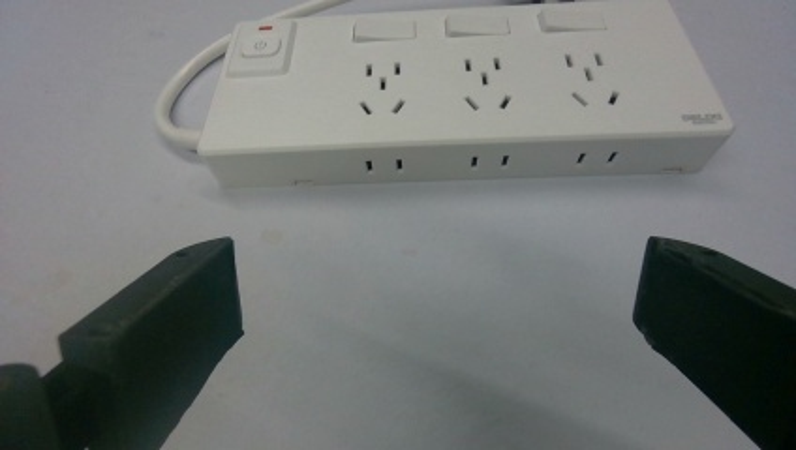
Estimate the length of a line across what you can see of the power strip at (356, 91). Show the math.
Physical size ≈ 25.5 cm
Opposite edges: (159, 98), (709, 79)
Size in the image = √((709 - 159)² + (98 - 79)²) = 550 px
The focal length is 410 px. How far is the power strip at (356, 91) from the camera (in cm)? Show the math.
Distance = focal length · physical size / size in the image = 410 · 25.5 / 550 = 19.0 cm
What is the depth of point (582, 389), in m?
0.135
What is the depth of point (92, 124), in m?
0.212
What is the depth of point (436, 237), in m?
0.167
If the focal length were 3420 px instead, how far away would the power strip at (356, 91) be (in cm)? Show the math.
Distance = focal length · physical size / size in the image = 3420 · 25.5 / 550 = 158.6 cm
